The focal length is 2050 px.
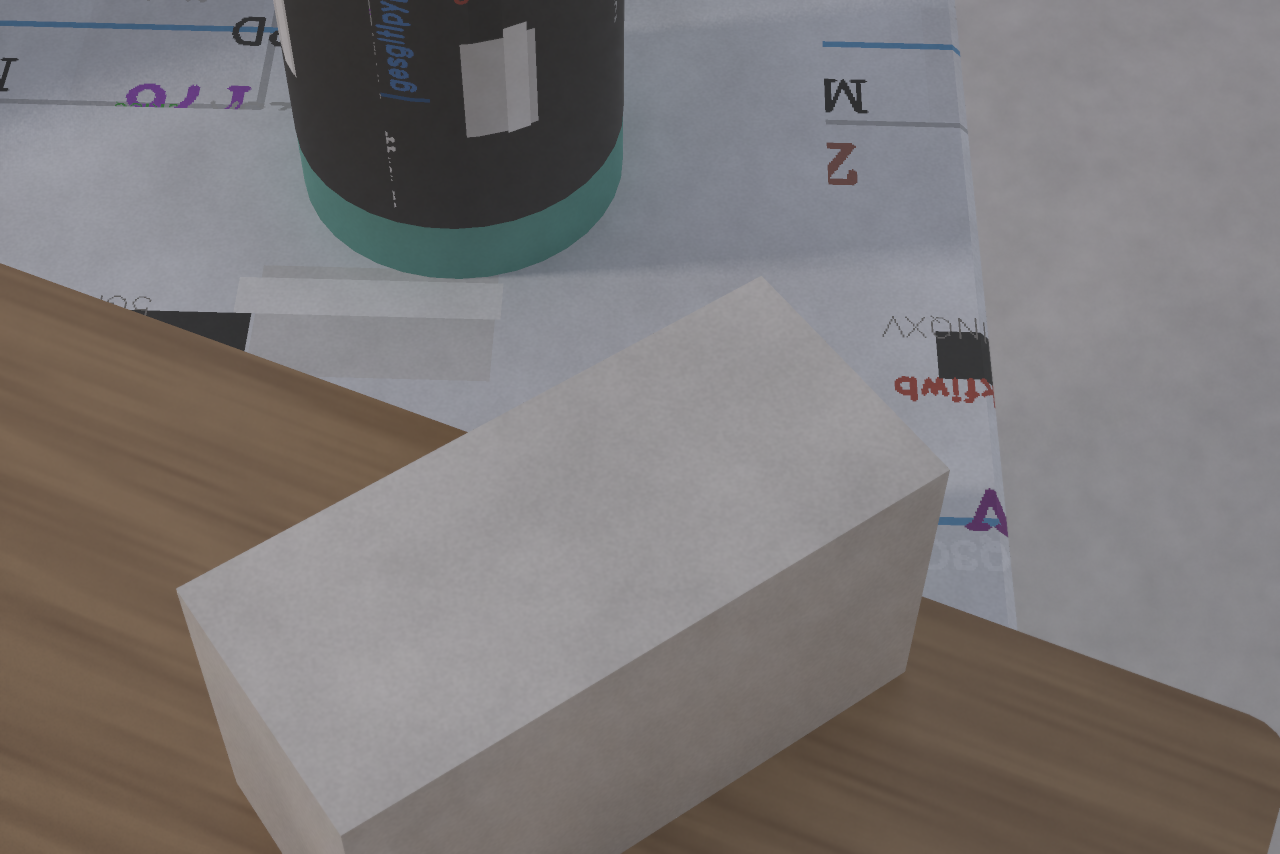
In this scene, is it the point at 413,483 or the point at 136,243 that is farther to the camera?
the point at 136,243

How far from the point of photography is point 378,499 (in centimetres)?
30.9

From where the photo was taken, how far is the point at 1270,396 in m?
1.41

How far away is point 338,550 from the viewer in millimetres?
303

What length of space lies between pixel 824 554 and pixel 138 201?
0.19m

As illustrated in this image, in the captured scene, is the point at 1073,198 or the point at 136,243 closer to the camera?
the point at 136,243

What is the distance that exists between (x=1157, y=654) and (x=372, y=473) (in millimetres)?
982

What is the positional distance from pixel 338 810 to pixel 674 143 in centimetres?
20.4

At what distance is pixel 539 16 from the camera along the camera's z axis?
14.50 inches

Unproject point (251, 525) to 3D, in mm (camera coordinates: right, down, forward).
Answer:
(-72, 18, 379)

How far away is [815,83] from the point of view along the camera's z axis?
1.483 ft

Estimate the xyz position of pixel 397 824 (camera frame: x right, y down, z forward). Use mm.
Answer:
(-33, 55, 284)

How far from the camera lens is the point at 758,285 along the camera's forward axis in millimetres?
336

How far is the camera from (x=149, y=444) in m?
0.39

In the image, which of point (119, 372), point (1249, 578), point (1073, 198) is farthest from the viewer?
point (1073, 198)

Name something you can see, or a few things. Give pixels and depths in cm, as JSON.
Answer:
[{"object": "block", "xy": [579, 602], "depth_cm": 29.8}]

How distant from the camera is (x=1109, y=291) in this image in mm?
1466

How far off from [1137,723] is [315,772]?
0.494 ft
